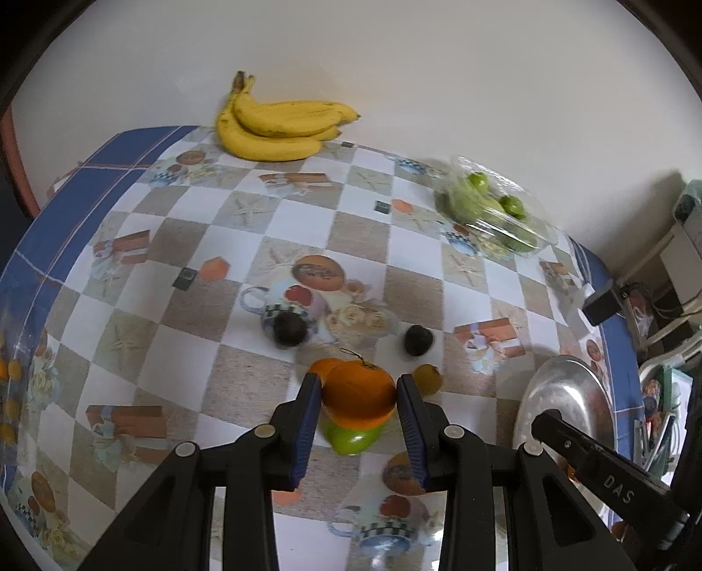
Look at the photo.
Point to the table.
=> <132, 246>
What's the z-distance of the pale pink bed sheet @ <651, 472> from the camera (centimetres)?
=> Not in frame.
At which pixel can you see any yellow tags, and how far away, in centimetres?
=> Yellow tags not visible.
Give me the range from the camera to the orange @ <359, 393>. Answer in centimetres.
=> ~11.5 centimeters.
